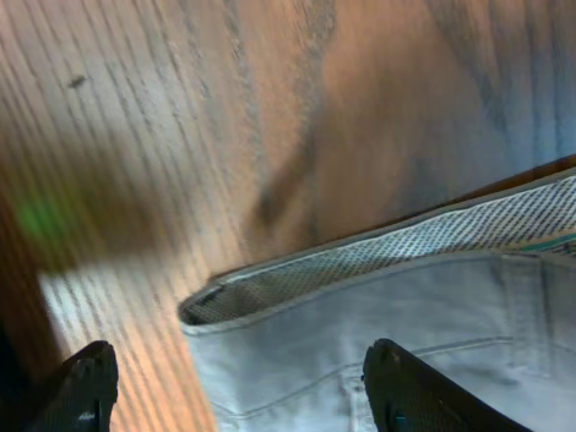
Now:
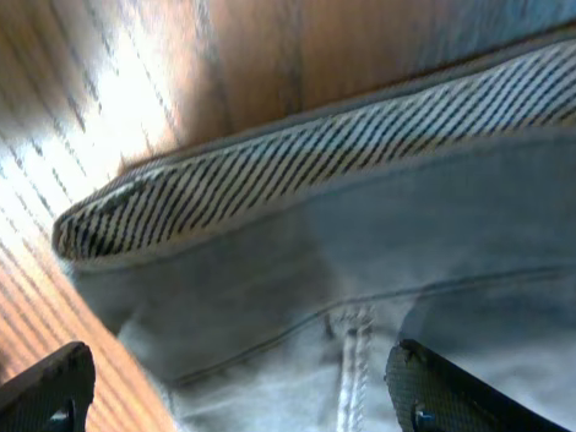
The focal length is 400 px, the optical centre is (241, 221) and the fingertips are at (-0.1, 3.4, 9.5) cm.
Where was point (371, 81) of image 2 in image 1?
[356, 229]
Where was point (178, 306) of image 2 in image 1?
[245, 362]
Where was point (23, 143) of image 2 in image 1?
[152, 261]
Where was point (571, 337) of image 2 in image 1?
[505, 392]
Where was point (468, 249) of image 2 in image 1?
[426, 325]
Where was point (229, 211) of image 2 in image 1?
[276, 302]
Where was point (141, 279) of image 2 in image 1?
[224, 343]
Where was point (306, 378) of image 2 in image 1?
[327, 425]
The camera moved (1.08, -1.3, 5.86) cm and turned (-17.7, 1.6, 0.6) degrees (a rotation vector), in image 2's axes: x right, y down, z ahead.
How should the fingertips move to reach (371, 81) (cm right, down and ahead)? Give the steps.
In image 1: (356, 229)
Lens distortion: small
Without the rotation = (356, 229) rotated by (17.7, -1.6, -0.6) degrees = (348, 101)
Shift in x = 348 − 371 = -23 px
Pixels from centre = 348 − 241 = 107 px
Depth = (focal length × move right − pixels from centre × move ahead) ÷ shift = (400 × 1.08 − 107 × 5.86) ÷ (-23) = (432 − 627.02) ÷ (-23) = -195.02 ÷ (-23) = 8.5 cm
Right of the camera = (x − centre x) × depth ÷ focal length = (371 − 241) × 8.5 ÷ 400 = 2.8 cm
Down from the camera = (y − centre y) × depth ÷ focal length = (81 − 221) × 8.5 ÷ 400 = -3.0 cm
From the fingertips = (right, down, depth) − fingertips = (2.8, -3.0, 8.5) − (-0.1, 3.4, 9.5) = (2.9, -6.4, -1.0) cm
Would the fingertips close on that exact spot? no
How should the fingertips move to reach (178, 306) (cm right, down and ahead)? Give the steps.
In image 1: (245, 362)
Lens distortion: small
Without the rotation = (245, 362) rotated by (17.7, -1.6, -0.6) degrees = (235, 233)
Shift in y = 233 − 306 = -73 px
Pixels from centre = 233 − 221 = 12 px
Depth = (focal length × move down − pixels from centre × move ahead) ÷ shift = (400 × (-1.3) − 12 × 5.86) ÷ (-73) = (-520 − 70.32) ÷ (-73) = -590.32 ÷ (-73) = 8.1 cm
Right of the camera = (x − centre x) × depth ÷ focal length = (178 − 241) × 8.1 ÷ 400 = -1.3 cm
Down from the camera = (y − centre y) × depth ÷ focal length = (306 − 221) × 8.1 ÷ 400 = 1.7 cm
From the fingertips = (right, down, depth) − fingertips = (-1.3, 1.7, 8.1) − (-0.1, 3.4, 9.5) = (-1.2, -1.7, -1.4) cm
Would the fingertips close on that exact spot? no
